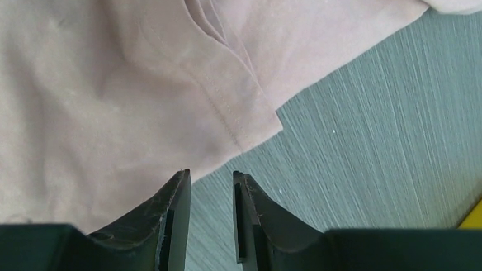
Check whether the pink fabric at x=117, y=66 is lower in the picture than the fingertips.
no

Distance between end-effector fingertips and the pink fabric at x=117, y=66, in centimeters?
7.3 centimeters

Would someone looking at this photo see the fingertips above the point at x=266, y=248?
yes

